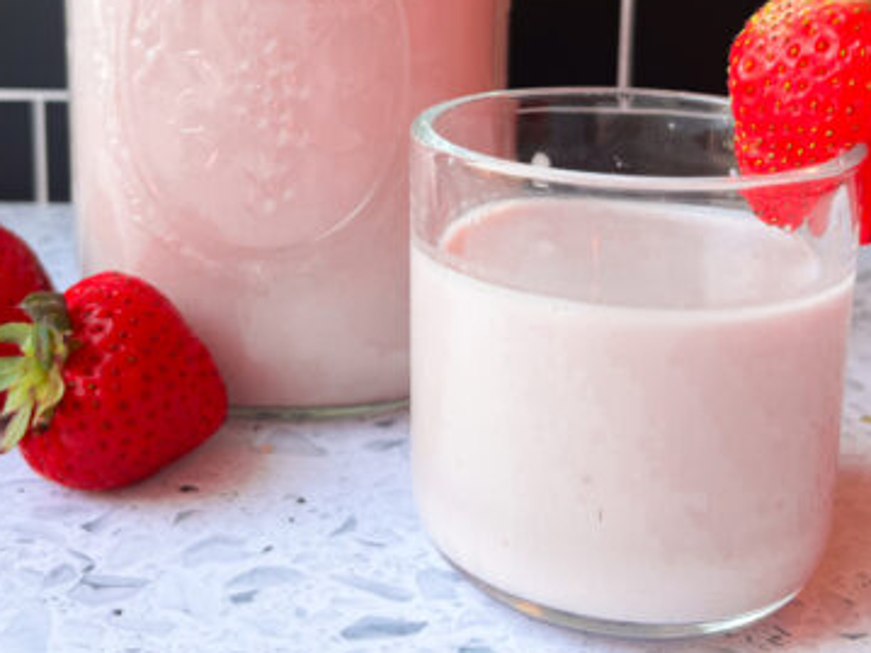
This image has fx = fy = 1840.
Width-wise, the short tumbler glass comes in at 0.074 m.
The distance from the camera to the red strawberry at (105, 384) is 0.336 m.
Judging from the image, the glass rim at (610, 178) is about 0.076 m long.
